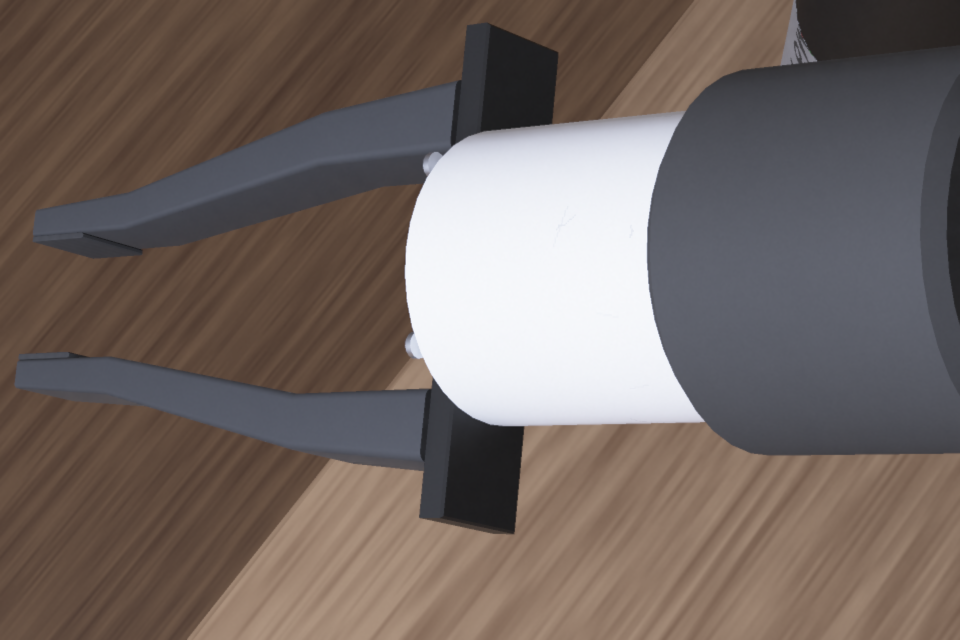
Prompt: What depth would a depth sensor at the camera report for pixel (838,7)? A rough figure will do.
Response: approximately 756 millimeters

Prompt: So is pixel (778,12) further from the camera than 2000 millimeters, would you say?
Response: no

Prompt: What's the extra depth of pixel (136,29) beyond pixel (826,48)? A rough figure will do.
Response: approximately 860 millimeters

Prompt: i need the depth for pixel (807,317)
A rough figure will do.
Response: approximately 487 millimeters

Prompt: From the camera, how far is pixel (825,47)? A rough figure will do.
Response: approximately 772 millimeters

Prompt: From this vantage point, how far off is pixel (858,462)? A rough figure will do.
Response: approximately 862 millimeters

